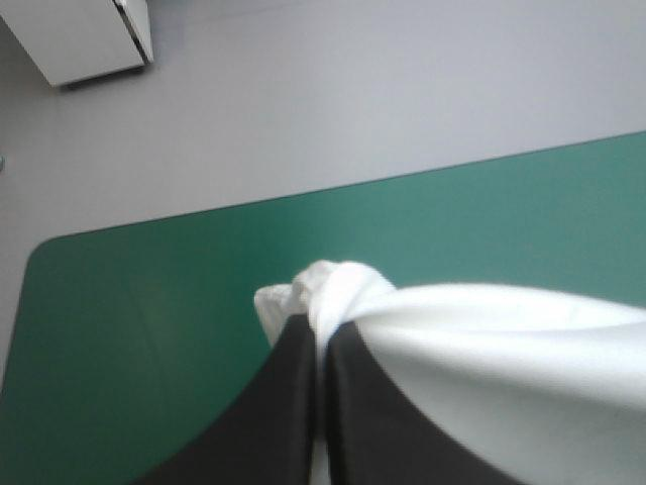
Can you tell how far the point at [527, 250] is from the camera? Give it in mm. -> 554 millimeters.
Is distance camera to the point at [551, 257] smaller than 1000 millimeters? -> Yes.
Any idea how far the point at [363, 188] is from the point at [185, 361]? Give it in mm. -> 291 millimeters.
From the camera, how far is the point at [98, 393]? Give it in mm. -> 525 millimeters.
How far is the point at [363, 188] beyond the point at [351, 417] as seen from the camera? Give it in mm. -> 553 millimeters.
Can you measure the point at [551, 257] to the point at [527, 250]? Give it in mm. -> 25 millimeters.
